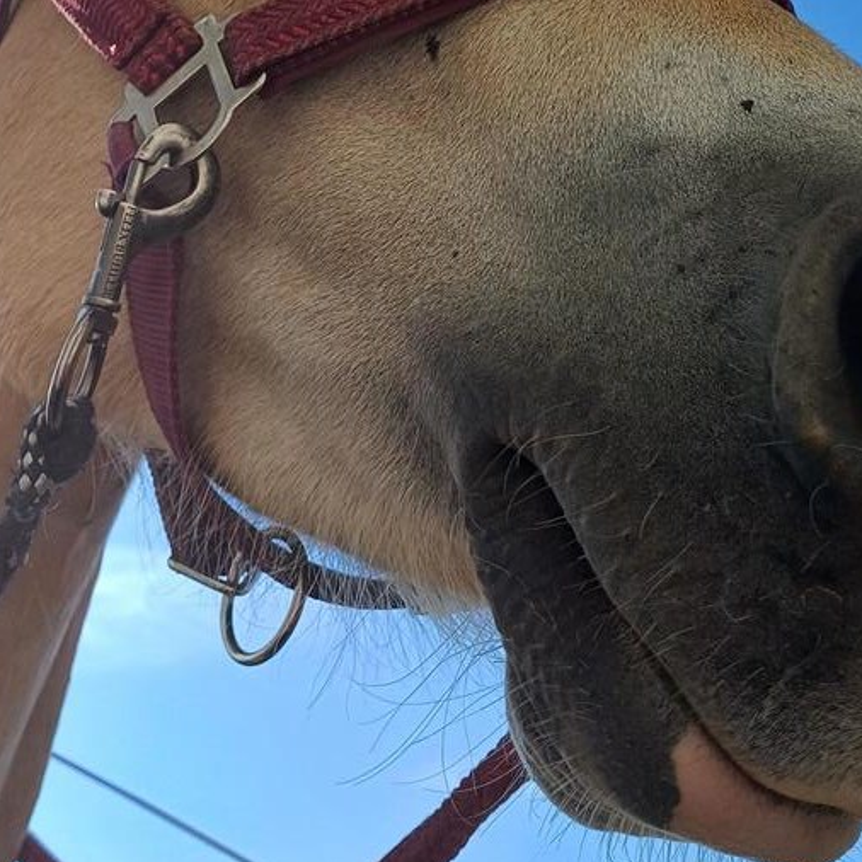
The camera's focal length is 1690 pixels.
- Give me the longest visible dimension of the metal ring at <287, 619>. (Unit: cm) Digits only.
= 5.3
- How long would a straight line from the metal ring at <287, 619> to the metal buckle at <179, 79> be? (Unit: cm) Digits only.
= 21.4
- what is distance of the metal buckle at <179, 79> to the camera
(Unit: cm) Digits only.
= 63.2
